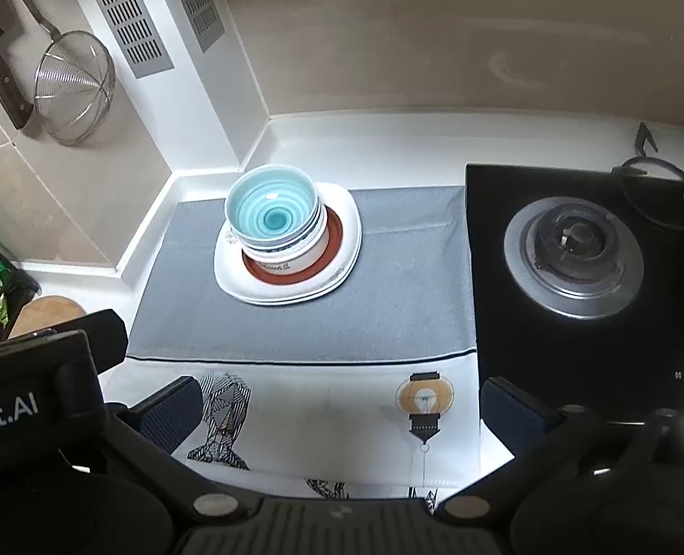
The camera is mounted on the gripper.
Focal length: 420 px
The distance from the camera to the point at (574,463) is 7 cm.
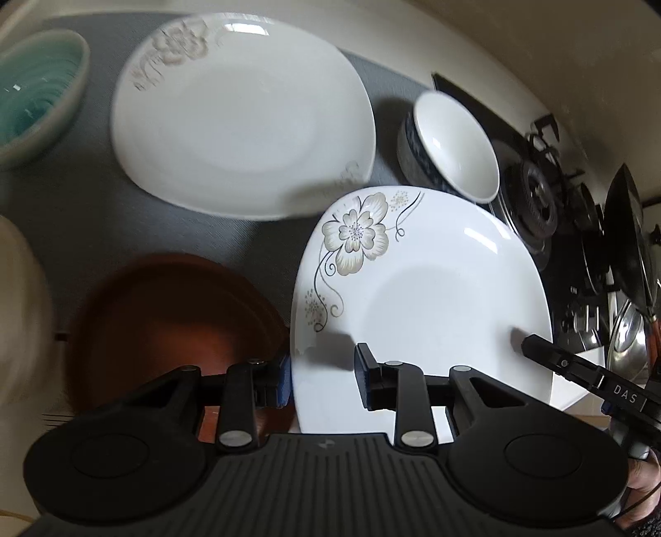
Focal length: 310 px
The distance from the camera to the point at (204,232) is 19 cm.
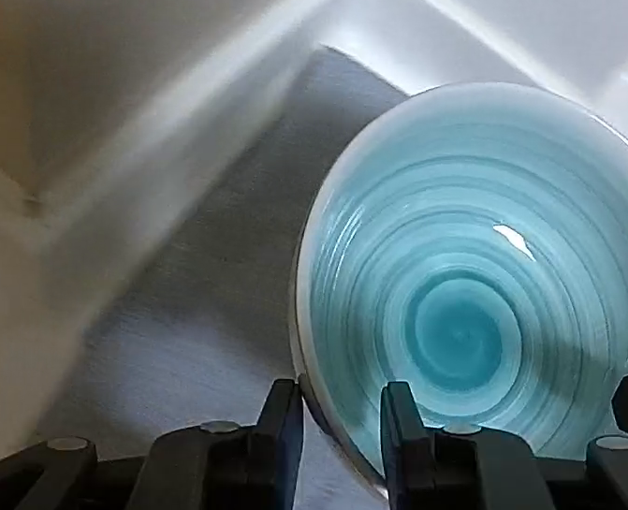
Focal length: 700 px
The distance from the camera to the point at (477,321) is 20 cm.
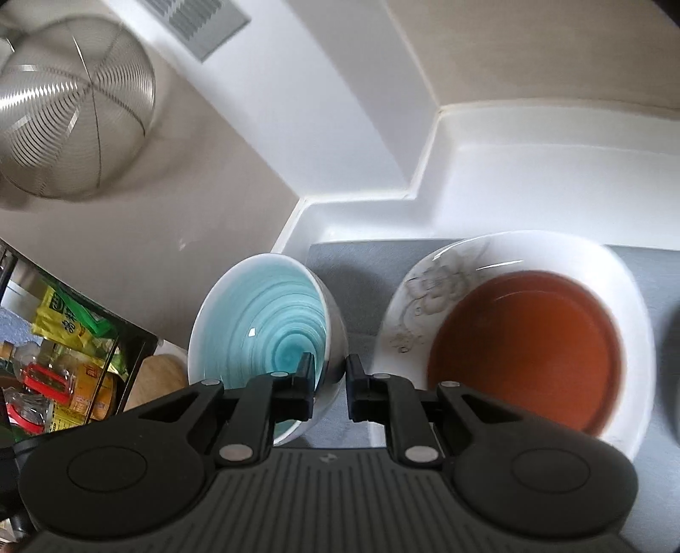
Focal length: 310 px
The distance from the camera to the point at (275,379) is 10 cm.
